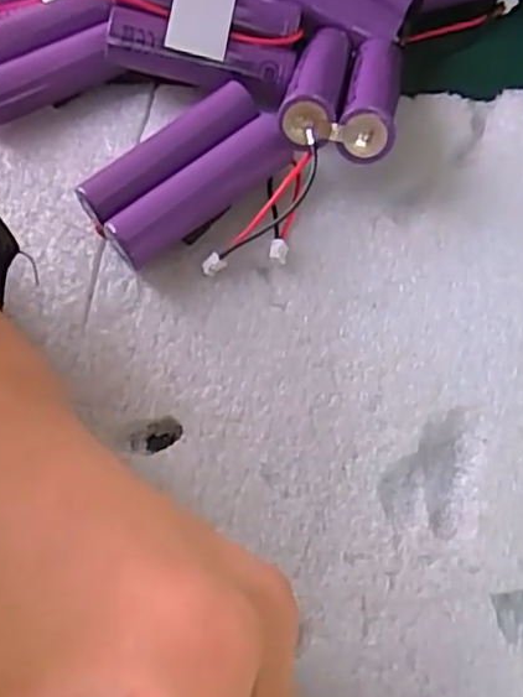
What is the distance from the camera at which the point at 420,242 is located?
0.24m

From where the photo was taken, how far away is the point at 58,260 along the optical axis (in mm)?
243

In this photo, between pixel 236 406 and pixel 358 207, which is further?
pixel 358 207

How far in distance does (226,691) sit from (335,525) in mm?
93

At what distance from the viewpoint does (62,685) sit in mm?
117

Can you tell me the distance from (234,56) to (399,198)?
0.08m

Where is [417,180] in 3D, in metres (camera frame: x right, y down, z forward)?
(0.052, -0.056, 0.253)

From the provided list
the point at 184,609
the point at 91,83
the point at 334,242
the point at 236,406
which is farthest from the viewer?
the point at 91,83

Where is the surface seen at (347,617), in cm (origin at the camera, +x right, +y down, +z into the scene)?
(2.4, 7.4, 19.2)

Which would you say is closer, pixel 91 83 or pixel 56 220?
pixel 56 220

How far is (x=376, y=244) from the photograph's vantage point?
0.24 m

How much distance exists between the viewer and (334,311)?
0.758 ft

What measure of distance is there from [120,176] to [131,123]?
0.04 meters

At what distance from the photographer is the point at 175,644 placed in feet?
0.38

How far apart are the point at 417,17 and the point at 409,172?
0.08 metres

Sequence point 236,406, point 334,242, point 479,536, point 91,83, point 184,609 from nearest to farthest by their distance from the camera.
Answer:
point 184,609, point 479,536, point 236,406, point 334,242, point 91,83

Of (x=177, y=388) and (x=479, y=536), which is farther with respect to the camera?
(x=177, y=388)

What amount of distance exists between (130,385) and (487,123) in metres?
0.15

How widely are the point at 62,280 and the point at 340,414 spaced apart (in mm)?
103

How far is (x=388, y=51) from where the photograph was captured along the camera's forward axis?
279 millimetres

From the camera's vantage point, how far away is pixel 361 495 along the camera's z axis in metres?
0.21

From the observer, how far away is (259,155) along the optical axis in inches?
9.35

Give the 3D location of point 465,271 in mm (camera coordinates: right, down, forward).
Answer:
(64, -23, 234)
